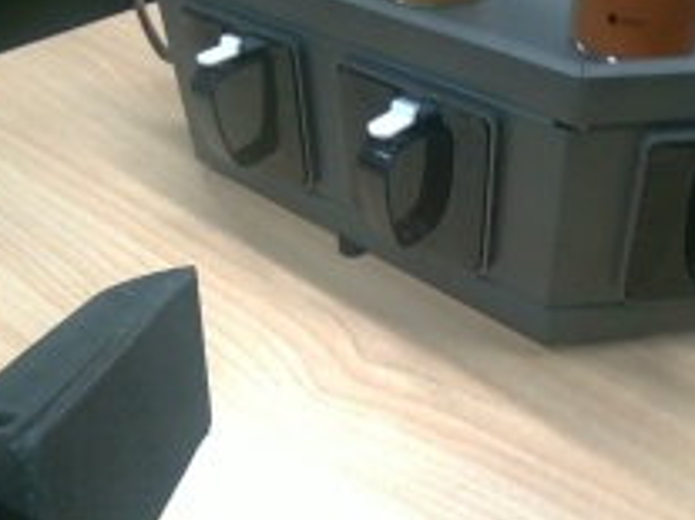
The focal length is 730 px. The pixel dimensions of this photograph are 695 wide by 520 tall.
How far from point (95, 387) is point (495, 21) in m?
0.281

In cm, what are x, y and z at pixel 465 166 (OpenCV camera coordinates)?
(4.7, -3.7, 28.6)

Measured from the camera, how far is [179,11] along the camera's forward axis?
0.383 metres

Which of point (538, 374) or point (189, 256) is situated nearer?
point (538, 374)

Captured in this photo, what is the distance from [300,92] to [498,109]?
0.112 m

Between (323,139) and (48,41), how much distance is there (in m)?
0.407

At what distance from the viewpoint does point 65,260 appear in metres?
0.404

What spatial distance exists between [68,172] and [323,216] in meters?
0.182

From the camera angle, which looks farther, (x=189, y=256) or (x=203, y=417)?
(x=189, y=256)

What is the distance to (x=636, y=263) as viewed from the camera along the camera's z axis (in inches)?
10.95

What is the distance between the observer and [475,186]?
28.8 cm

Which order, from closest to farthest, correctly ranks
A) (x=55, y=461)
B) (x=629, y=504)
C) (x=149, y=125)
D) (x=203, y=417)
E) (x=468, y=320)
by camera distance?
(x=55, y=461) < (x=203, y=417) < (x=629, y=504) < (x=468, y=320) < (x=149, y=125)

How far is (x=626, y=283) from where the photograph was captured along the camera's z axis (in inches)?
11.19

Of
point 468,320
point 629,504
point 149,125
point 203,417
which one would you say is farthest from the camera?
point 149,125

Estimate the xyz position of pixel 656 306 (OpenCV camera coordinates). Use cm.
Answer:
(13.3, 2.0, 29.9)

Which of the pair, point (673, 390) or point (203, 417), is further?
point (673, 390)

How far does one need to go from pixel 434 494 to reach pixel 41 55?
0.526 m

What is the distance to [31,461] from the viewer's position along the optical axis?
2.57 inches

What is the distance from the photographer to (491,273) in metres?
0.315

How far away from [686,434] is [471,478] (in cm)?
8.8

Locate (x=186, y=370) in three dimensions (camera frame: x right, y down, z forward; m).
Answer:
(-0.019, 0.014, 0.094)

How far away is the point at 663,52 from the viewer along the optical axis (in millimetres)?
261

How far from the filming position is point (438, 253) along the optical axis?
0.331 metres
